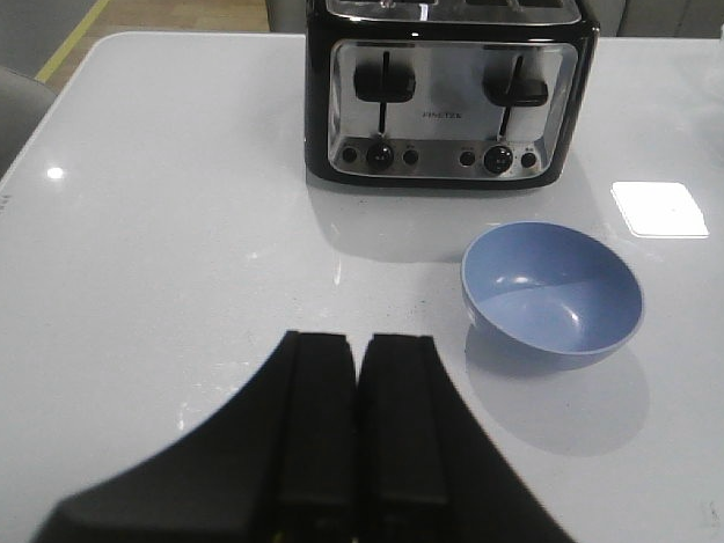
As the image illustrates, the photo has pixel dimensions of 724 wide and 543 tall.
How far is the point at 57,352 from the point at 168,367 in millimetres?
89

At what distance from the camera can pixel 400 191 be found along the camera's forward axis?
588 millimetres

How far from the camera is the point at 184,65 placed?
2.481 feet

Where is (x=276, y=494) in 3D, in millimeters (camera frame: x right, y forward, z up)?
(-11, 73, -28)

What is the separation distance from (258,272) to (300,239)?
55mm

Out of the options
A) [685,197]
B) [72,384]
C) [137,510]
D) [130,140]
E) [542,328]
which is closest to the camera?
[137,510]

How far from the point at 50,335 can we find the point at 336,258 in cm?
24.1

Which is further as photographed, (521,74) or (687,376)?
(521,74)

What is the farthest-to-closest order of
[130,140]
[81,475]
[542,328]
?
[130,140] → [542,328] → [81,475]

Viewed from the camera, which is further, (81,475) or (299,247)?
(299,247)

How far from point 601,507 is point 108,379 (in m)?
0.355

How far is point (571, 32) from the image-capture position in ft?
1.536

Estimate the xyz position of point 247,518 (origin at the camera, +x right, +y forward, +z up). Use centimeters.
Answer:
(-1.2, 6.2, -2.6)

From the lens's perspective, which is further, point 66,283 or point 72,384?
point 66,283

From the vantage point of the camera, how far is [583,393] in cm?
43.3

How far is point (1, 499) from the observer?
1.218 ft

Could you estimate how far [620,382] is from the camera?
17.34 inches

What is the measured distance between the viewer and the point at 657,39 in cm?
83.5

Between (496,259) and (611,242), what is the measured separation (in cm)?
14.0

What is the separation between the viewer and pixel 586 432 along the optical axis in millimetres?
411

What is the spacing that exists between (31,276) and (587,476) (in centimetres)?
47.1

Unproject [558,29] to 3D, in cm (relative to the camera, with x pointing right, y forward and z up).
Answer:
(16.4, 46.7, 20.1)

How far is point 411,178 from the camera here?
1.843ft
